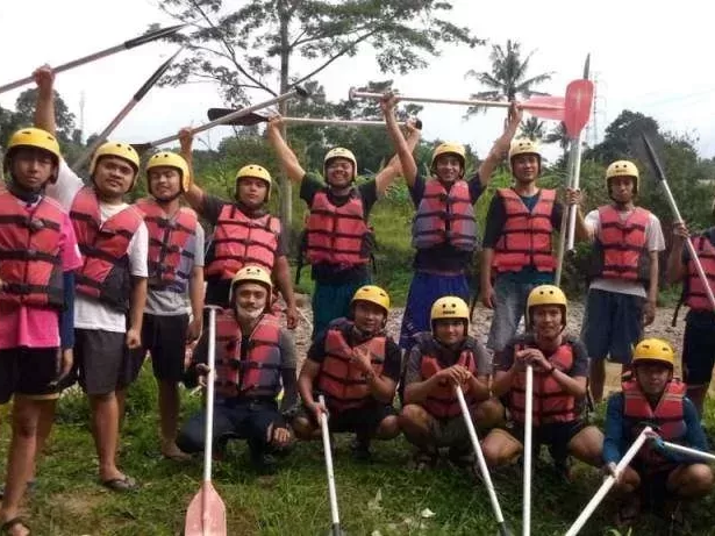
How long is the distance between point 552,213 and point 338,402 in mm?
1938

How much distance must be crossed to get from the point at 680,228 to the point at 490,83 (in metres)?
34.5

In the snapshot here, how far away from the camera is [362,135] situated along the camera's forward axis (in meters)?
29.0

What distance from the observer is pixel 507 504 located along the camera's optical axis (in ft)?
15.9

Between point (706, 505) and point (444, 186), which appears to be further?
point (444, 186)

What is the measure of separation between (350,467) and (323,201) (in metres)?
1.77

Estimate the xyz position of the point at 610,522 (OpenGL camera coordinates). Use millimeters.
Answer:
(1385, -1396, -4601)

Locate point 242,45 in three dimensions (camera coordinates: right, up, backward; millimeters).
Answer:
(-2554, 4980, -19700)

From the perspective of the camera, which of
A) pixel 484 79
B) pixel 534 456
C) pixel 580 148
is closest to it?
pixel 534 456

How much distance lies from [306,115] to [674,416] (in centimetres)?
2023

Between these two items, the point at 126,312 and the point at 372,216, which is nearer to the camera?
the point at 126,312

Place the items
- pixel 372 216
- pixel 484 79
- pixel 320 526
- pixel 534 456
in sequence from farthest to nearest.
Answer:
pixel 484 79, pixel 372 216, pixel 534 456, pixel 320 526

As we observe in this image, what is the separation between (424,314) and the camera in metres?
5.65

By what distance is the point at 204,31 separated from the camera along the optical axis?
19.7 metres

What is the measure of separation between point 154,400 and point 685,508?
13.0ft

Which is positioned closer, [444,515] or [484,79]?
[444,515]

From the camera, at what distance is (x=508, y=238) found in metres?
5.74

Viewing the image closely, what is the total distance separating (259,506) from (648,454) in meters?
2.11

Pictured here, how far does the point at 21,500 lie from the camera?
14.8ft

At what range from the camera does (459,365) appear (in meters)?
4.99

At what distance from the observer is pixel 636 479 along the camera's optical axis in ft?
14.7

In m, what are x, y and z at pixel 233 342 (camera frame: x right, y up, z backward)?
(-0.73, -0.44, -5.22)

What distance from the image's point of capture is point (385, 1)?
19325 millimetres
